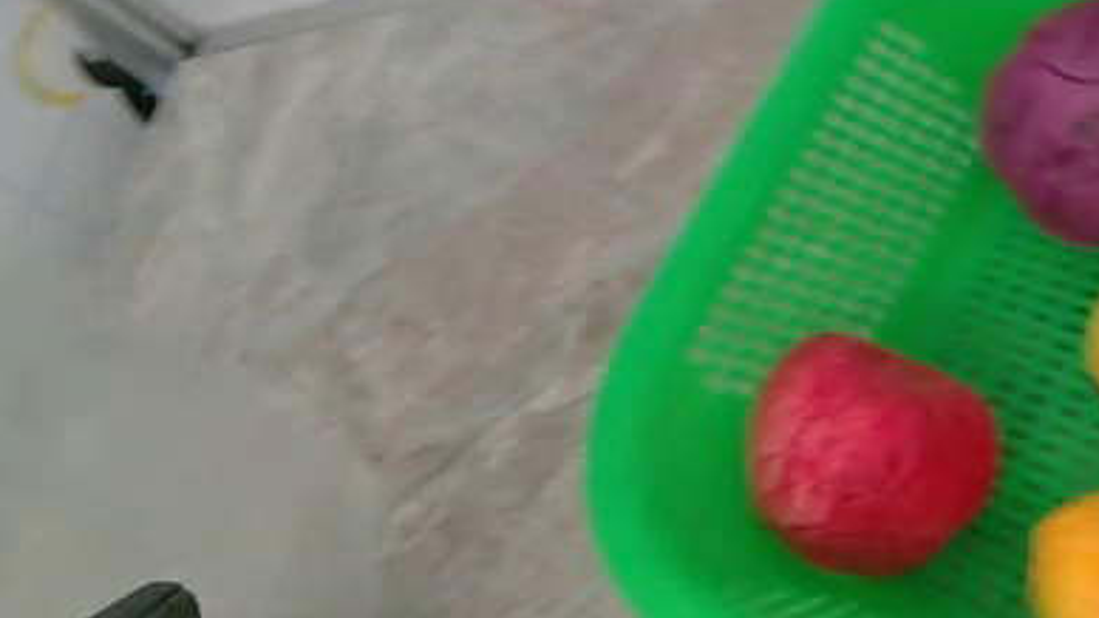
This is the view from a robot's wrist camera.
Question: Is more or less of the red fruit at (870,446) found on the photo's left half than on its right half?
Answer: less

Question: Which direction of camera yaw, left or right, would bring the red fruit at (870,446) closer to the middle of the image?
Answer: right

